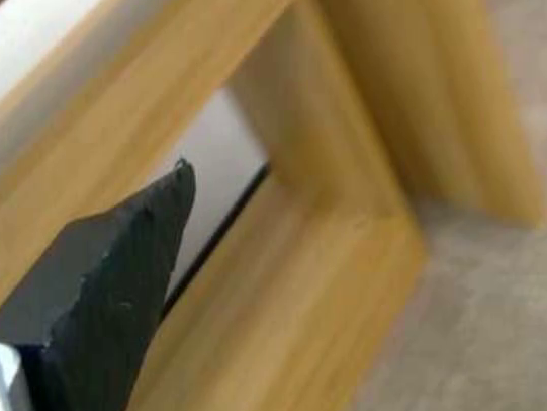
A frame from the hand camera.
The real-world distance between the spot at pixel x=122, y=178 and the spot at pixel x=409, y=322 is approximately 437 mm.
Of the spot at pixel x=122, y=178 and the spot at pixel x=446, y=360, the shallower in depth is the spot at pixel x=122, y=178.
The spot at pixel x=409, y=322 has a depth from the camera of 727 mm.
